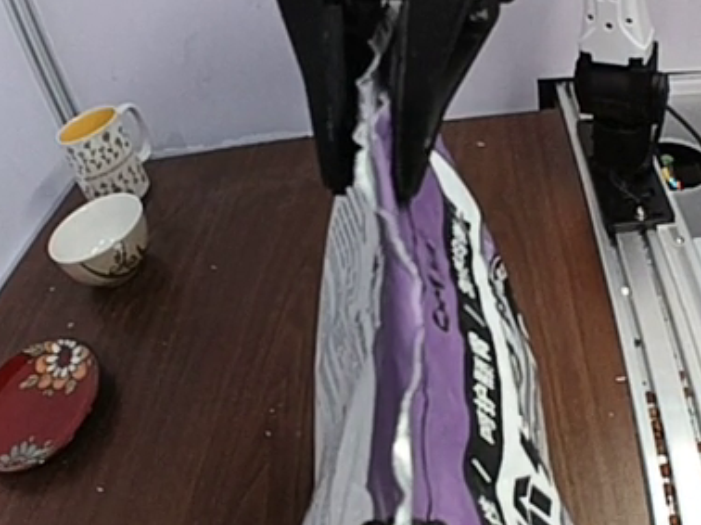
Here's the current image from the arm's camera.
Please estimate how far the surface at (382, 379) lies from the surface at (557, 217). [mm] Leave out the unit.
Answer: 519
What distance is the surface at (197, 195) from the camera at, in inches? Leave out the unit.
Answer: 30.4
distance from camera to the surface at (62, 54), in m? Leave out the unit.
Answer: 0.849
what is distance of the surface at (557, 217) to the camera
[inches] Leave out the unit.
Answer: 23.0
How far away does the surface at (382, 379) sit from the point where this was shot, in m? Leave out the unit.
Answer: 0.110
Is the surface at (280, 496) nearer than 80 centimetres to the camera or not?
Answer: Yes
